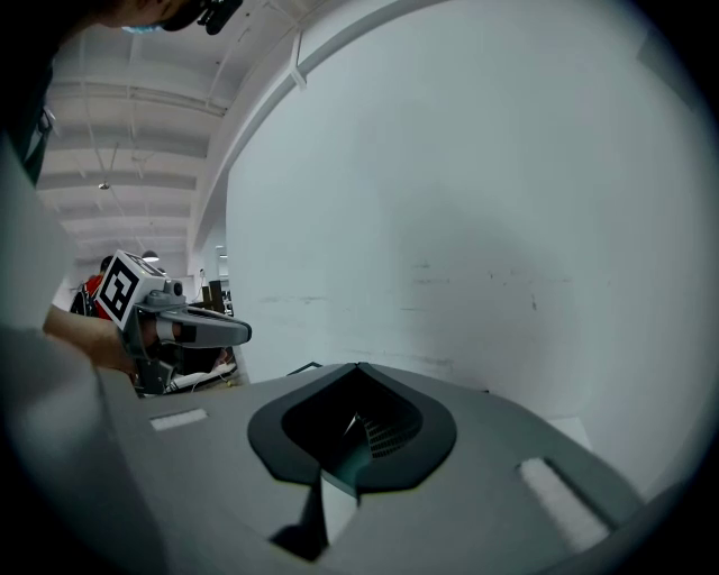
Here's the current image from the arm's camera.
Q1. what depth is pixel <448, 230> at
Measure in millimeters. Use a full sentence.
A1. Along the camera's viewing axis, pixel <448, 230> is 298 mm out.

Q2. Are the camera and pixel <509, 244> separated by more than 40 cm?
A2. no

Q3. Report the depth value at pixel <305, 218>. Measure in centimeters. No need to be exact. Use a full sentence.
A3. Relative to the camera, pixel <305, 218> sits at a depth of 53 cm.

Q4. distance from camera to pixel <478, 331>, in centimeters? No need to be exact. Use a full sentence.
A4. Looking through the camera, pixel <478, 331> is about 28 cm away.

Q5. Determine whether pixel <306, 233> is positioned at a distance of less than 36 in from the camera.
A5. yes

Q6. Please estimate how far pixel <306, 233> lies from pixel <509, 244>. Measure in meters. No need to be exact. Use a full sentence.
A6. A string stretched from pixel <306, 233> to pixel <509, 244> would measure 0.53 m.

